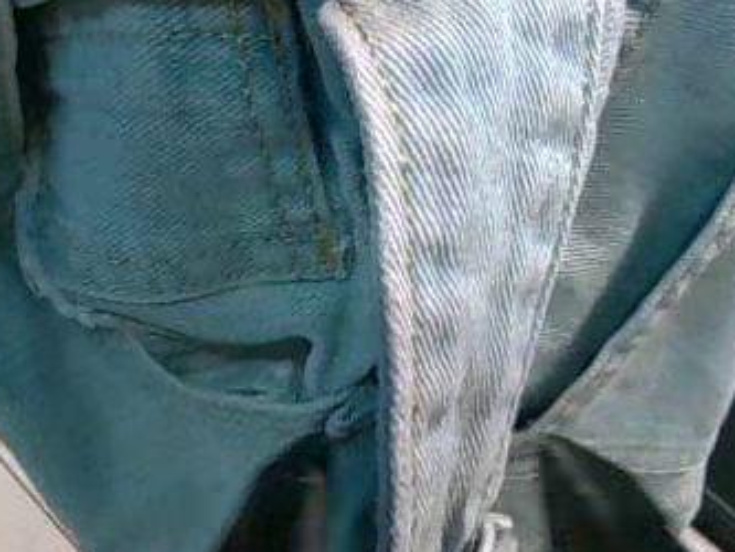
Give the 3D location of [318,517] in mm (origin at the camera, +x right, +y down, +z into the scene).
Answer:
(-5, 26, 94)

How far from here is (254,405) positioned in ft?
0.421

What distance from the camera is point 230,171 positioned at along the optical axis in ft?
0.390

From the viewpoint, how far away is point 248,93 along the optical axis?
0.113 metres

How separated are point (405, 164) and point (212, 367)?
6.5cm

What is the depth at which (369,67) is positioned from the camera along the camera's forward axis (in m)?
0.081

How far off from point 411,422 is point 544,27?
43 millimetres

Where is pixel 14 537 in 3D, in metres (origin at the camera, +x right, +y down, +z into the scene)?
(-0.366, 0.271, 0.913)

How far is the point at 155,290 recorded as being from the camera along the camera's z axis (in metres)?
0.133

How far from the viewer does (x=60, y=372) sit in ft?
0.506

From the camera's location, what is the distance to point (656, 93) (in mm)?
132

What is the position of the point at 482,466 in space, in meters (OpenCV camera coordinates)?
(0.014, 0.023, 0.105)

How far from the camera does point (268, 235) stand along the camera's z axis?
0.398ft

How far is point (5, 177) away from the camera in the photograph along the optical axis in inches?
5.57

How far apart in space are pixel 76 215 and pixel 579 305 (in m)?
0.079

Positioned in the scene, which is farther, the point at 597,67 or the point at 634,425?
the point at 634,425

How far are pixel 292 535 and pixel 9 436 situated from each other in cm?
9.5

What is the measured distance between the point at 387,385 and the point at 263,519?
20mm

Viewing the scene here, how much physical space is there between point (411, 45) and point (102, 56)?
2.15 inches

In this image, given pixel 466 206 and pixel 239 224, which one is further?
pixel 239 224

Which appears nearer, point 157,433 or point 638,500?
point 638,500
